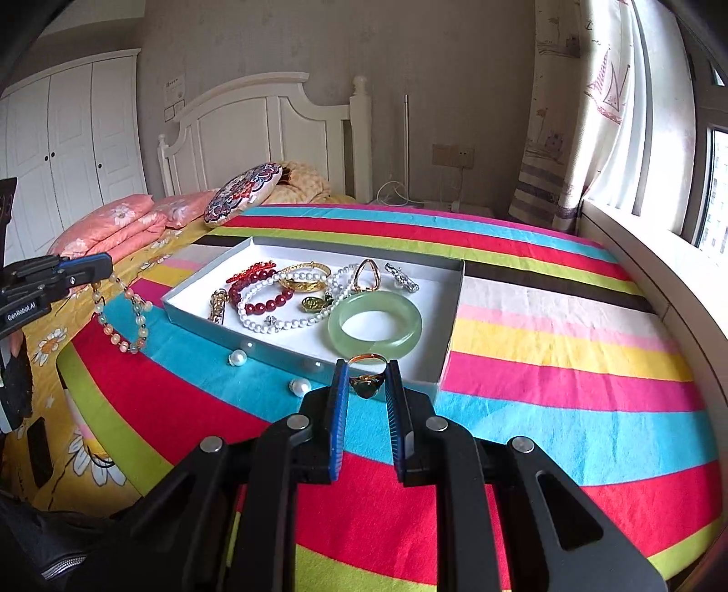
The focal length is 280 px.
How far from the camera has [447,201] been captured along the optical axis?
1122 millimetres

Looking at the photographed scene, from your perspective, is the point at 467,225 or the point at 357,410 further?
the point at 467,225

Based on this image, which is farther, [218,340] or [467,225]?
[467,225]

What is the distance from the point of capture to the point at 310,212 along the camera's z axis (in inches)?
21.97

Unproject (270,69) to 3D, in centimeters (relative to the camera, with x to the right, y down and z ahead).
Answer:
(-47.5, -115.5, 98.0)

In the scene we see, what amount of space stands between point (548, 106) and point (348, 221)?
0.732 metres

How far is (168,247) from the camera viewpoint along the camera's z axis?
0.933 metres

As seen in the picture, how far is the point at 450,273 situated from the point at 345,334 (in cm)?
14.5

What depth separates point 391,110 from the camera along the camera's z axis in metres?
0.979

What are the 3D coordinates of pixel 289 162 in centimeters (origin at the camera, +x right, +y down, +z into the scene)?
(-36.0, -65.0, 117.2)

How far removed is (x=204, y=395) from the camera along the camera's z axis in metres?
0.190

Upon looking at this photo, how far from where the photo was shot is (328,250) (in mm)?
341

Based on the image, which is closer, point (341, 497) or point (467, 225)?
point (341, 497)

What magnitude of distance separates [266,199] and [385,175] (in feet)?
1.710

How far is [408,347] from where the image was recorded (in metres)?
0.211

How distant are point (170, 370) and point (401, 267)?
265mm

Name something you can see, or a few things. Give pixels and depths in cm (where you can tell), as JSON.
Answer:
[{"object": "white pearl strand", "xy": [291, 319]}, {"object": "dark green stone", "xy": [367, 385], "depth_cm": 13.0}, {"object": "shallow grey box", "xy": [447, 326]}, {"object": "pale green jade bangle", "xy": [376, 324]}, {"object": "striped cloth", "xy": [546, 410], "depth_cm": 16.4}]

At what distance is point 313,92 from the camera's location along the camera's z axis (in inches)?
39.90
